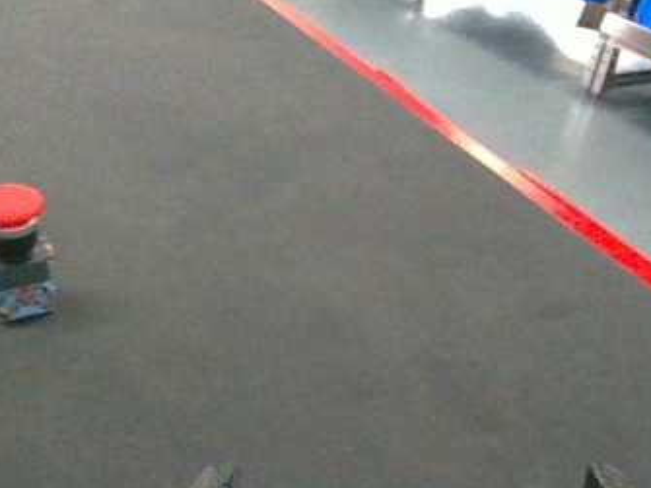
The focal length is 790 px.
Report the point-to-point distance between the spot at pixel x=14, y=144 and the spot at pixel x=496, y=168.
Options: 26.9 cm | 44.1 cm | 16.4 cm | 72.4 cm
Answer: 44.1 cm
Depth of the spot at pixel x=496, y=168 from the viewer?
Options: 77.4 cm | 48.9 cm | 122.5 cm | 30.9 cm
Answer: 77.4 cm
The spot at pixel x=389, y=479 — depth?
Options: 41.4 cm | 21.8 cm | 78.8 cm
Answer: 41.4 cm
